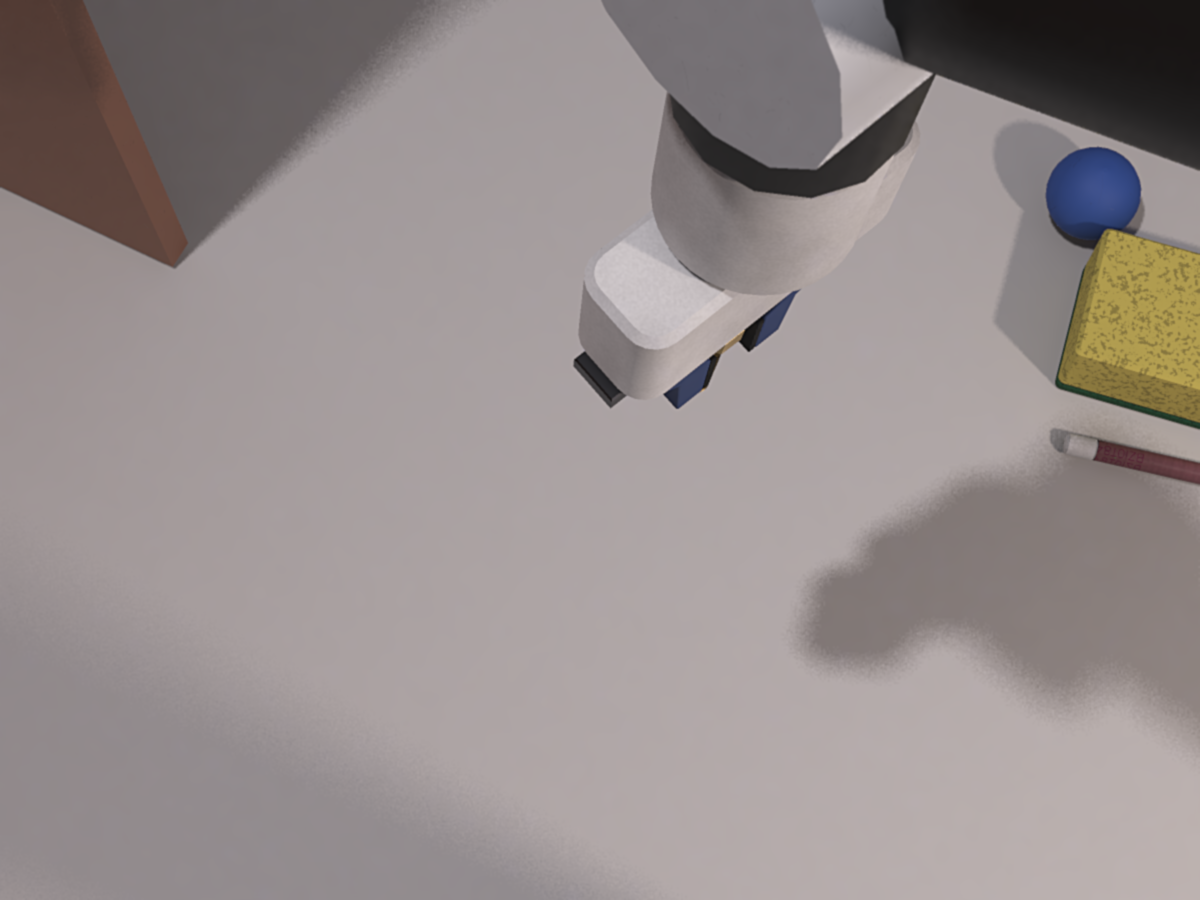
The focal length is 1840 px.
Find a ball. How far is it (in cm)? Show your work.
Position in the image: (1093, 192)
Edge pixels: (1046, 193), (1140, 193)
Size in pixels = 1140 - 1046 = 94 px
True size ≈ 4.2 cm
Depth = focal length · true size / size in pixels = 1840 · 4.2 / 94 = 82.2 cm
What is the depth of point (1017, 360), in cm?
84.3
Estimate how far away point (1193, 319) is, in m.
0.806
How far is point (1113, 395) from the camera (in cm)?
82.6
